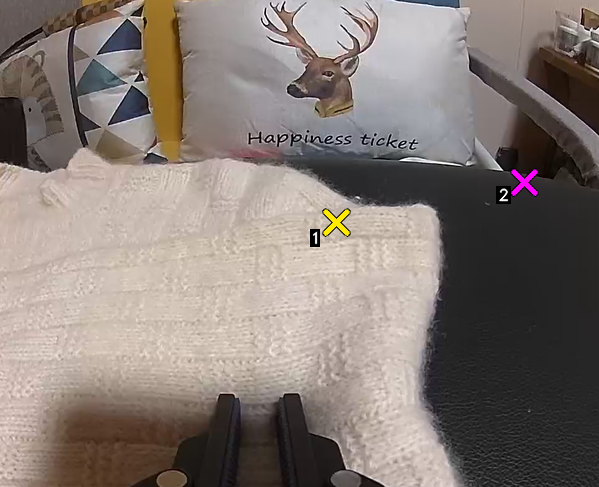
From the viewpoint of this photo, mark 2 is 245 millimetres away.
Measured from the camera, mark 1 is 171 millimetres away.
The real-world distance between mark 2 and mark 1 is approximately 171 millimetres.
